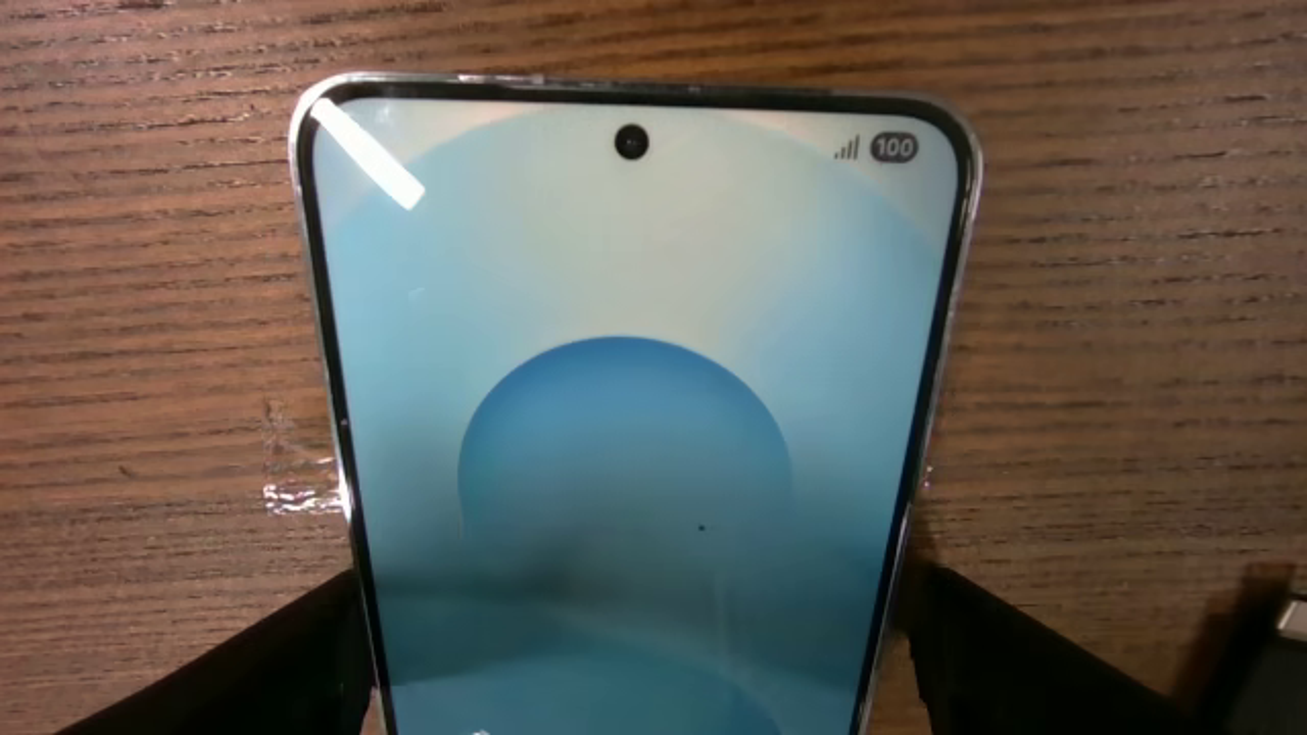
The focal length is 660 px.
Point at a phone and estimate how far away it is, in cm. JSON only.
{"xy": [638, 266], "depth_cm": 7.4}
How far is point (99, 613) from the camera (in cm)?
10.1
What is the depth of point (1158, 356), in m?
0.085
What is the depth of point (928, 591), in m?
0.093
